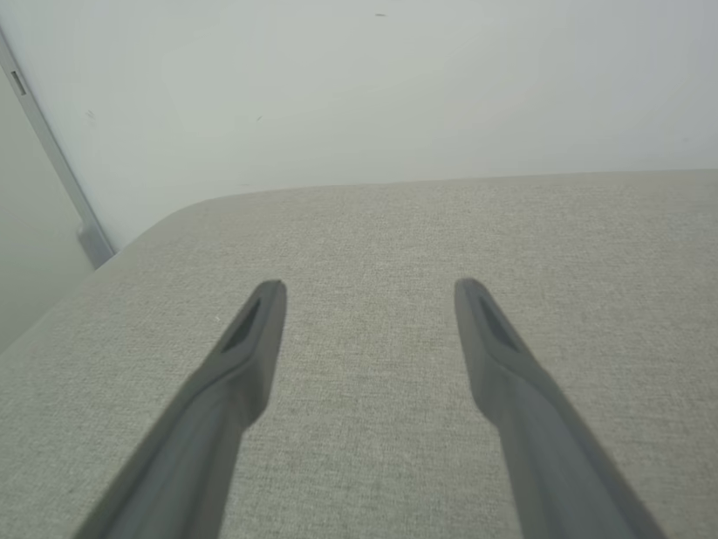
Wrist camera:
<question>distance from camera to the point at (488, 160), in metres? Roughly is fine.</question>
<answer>approximately 0.64 metres</answer>
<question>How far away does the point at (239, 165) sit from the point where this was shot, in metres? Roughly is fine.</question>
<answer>approximately 0.75 metres</answer>
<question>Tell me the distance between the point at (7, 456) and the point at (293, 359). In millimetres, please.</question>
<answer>approximately 176 millimetres</answer>
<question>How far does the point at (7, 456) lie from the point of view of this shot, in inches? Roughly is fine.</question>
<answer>approximately 10 inches</answer>
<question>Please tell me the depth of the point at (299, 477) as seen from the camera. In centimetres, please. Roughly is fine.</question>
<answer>approximately 21 centimetres</answer>
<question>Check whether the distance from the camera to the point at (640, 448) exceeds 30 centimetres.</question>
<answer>no</answer>
